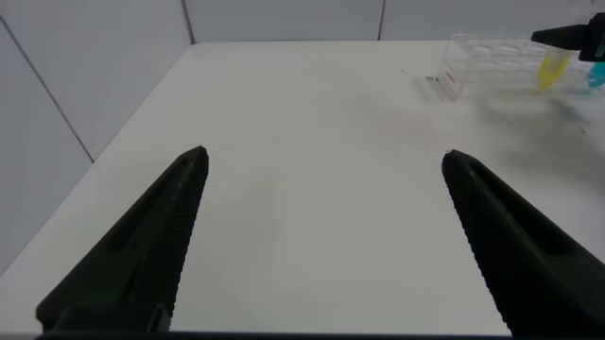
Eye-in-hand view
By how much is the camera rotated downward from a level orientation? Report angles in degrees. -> 43
